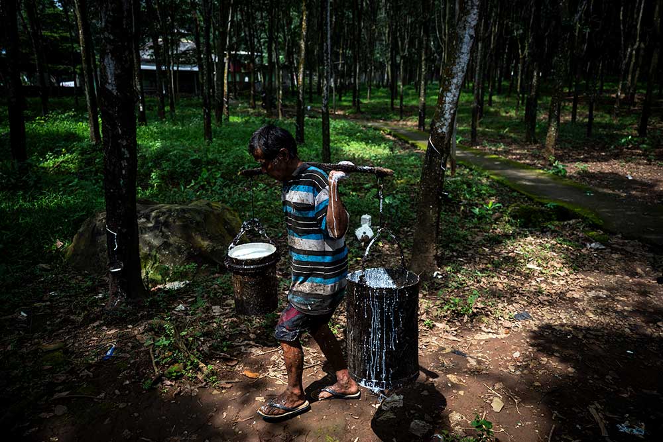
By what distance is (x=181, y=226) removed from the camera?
5867mm

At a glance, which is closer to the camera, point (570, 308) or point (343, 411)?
point (343, 411)

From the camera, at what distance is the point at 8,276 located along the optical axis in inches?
209

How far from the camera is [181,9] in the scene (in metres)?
24.7

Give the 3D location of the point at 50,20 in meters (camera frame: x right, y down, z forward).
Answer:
(-17.61, -12.60, 25.47)

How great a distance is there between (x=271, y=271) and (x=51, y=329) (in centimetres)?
255

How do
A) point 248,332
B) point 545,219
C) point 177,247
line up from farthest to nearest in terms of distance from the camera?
point 545,219 → point 177,247 → point 248,332

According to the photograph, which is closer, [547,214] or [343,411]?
[343,411]

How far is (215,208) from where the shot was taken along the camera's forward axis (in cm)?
663

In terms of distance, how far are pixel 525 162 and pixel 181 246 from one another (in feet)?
35.8

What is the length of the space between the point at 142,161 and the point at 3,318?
21.1ft

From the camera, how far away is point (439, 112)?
501 cm

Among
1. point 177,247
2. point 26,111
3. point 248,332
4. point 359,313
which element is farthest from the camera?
point 26,111

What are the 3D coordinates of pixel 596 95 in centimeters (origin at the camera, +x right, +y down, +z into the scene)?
(1601, -758, 2455)

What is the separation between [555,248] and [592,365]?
304 centimetres

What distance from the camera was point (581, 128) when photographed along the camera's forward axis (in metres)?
17.7

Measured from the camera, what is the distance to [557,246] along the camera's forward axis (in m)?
6.55

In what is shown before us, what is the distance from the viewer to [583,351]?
4043 millimetres

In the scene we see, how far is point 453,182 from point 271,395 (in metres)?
7.20

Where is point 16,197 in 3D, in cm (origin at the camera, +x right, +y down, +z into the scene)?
(-602, -46, 777)

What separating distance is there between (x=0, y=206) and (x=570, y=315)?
9133 mm

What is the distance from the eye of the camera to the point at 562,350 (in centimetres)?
407

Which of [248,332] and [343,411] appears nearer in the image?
[343,411]
